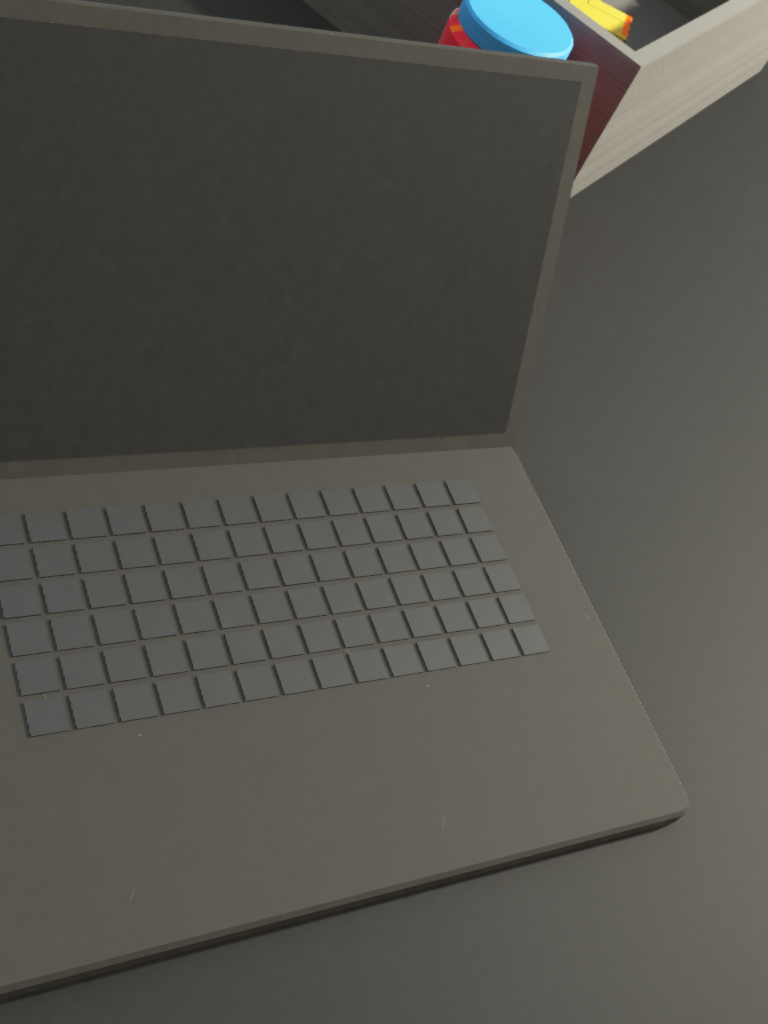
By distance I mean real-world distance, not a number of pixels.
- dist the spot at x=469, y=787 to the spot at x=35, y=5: 38cm
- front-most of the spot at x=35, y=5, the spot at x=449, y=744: the spot at x=35, y=5
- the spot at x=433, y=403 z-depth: 67cm
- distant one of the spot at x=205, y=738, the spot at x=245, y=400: the spot at x=245, y=400
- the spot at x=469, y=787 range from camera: 57cm
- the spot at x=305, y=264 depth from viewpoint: 60cm
